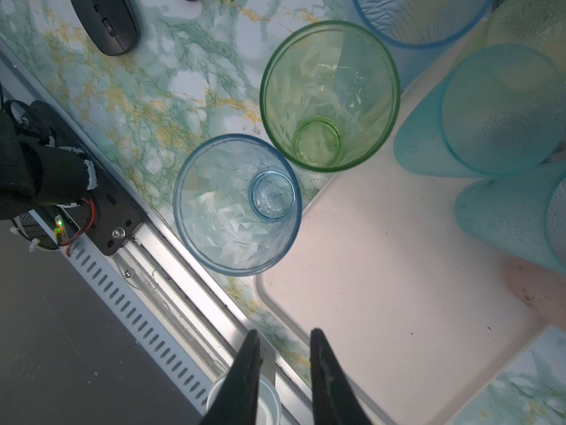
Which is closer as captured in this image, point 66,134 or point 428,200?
point 428,200

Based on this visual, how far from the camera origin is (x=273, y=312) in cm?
29.1

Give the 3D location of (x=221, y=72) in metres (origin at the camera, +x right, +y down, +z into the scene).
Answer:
(-0.074, -0.160, 0.284)

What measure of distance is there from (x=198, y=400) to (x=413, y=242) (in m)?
0.32

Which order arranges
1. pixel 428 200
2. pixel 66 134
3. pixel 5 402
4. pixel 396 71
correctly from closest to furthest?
pixel 396 71 → pixel 428 200 → pixel 66 134 → pixel 5 402

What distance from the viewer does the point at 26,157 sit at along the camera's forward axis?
23.4cm

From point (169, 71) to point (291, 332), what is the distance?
33.7 cm

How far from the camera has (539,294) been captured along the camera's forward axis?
21.6cm

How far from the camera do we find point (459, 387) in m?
0.28

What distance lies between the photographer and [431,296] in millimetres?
274

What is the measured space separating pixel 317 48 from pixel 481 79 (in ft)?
0.36

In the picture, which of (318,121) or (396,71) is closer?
(396,71)

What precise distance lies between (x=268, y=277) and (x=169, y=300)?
0.13 metres

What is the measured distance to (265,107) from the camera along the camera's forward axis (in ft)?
0.47

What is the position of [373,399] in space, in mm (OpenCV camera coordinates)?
(107, 208, 287)

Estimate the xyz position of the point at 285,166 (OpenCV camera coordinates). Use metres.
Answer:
(0.002, -0.026, 0.142)

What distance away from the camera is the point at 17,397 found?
0.33 metres

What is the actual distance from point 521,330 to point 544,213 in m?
0.19

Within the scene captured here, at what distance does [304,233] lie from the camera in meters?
0.28

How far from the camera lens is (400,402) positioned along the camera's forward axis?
0.934ft

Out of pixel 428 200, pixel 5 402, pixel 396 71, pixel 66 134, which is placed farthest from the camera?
pixel 5 402

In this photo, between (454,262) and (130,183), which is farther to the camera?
(130,183)

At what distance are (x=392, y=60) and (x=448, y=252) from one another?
0.726 ft
